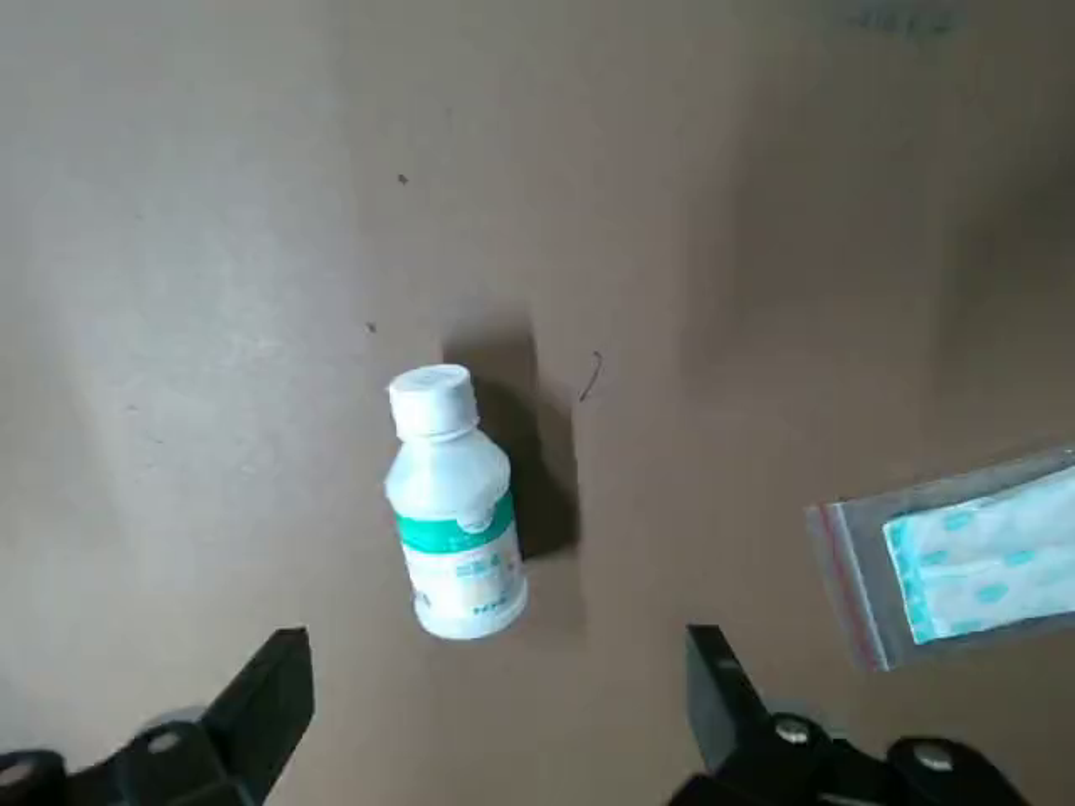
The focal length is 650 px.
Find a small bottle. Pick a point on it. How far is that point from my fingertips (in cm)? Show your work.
Where the fingertips would meet: pixel (504, 633), depth ≈ 15.6 cm
Small bottle: pixel (449, 477), depth ≈ 22.6 cm
Forward = object depth - fingertip depth = 22.6 - 15.6 = 7.0 cm
Right of the fingertips ≈ -2.3 cm
Down from the fingertips ≈ -3.0 cm
Distance = √(forward² + right² + down²) = √(7.0² + (-2.3)² + (-3.0)²) = 8.0 cm
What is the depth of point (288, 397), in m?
0.263
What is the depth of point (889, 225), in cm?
21.4
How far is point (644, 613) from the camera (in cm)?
28.7
